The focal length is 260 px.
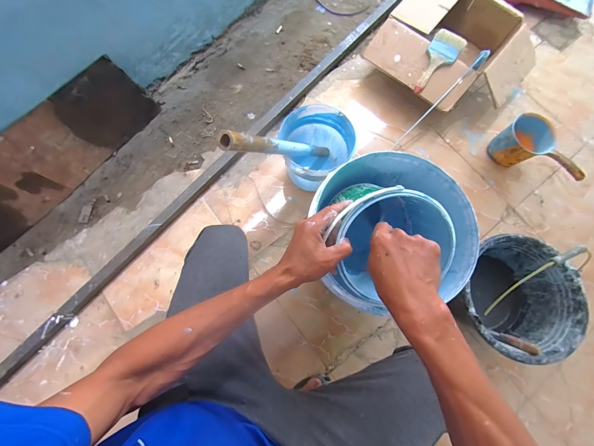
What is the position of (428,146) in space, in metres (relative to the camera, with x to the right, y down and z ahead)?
(0.470, -0.273, 0.913)

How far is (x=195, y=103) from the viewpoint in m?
0.934

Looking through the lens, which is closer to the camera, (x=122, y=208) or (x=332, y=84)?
(x=122, y=208)

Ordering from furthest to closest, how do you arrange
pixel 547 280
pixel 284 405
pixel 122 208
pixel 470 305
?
pixel 122 208 → pixel 547 280 → pixel 470 305 → pixel 284 405

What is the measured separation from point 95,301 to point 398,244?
0.898 meters

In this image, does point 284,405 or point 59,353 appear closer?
point 284,405

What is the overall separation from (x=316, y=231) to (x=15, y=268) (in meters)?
1.011

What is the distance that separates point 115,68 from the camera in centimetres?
76.4

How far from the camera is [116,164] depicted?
88.5 centimetres

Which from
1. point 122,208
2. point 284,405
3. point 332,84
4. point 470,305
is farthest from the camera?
point 332,84

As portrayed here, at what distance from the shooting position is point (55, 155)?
30.62 inches

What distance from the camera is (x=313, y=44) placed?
1.002 meters

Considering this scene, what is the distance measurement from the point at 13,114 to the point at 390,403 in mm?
1185

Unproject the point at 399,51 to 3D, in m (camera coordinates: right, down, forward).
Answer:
(0.338, -0.565, 0.843)

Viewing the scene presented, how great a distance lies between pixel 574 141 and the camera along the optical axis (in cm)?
91.8

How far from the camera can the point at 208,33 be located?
93.5cm

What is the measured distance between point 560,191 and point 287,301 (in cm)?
100.7

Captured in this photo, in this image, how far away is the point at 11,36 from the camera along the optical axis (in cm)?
57.9

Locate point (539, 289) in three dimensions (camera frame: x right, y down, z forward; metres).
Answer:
(0.672, 0.184, 0.709)

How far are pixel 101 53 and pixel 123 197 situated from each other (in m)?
0.416

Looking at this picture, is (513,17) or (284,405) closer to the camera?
(284,405)

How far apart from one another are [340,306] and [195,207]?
0.556 m

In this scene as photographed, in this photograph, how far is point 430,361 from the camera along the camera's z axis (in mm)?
257
